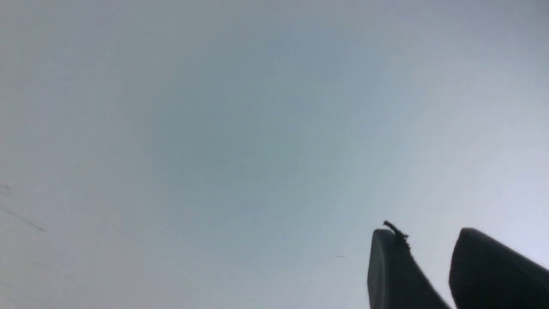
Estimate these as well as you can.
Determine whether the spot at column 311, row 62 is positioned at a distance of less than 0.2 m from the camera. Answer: No.
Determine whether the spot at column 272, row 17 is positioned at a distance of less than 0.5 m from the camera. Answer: Yes.
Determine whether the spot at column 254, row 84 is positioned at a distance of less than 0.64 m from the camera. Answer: Yes.
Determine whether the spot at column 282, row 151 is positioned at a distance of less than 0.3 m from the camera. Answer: No.
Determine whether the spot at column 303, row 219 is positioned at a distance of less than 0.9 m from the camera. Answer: Yes.
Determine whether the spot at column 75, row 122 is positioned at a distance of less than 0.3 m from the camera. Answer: No.
